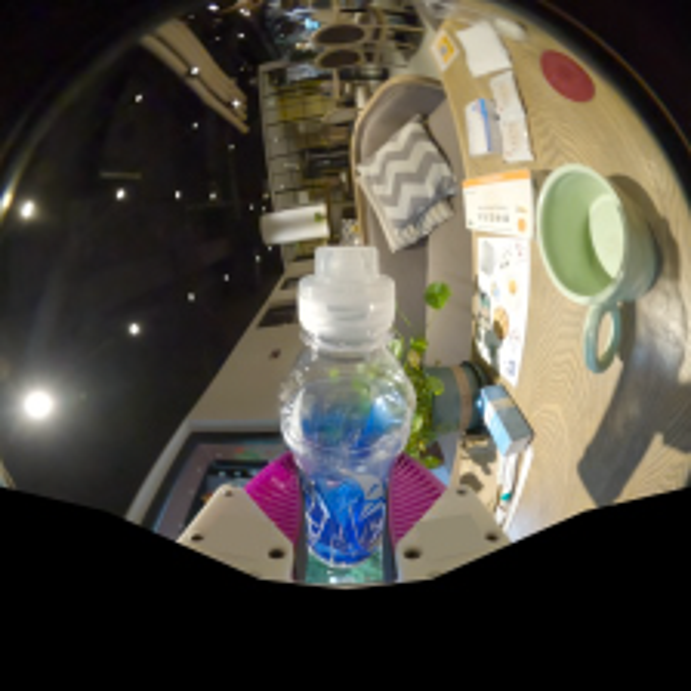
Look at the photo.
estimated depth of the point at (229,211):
4.17 m.
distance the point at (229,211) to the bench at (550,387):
5.23 m.
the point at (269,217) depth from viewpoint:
4.70 m.
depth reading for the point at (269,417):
1.93 m.
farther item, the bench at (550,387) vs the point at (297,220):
The point at (297,220).
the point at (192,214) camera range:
3.09 m.
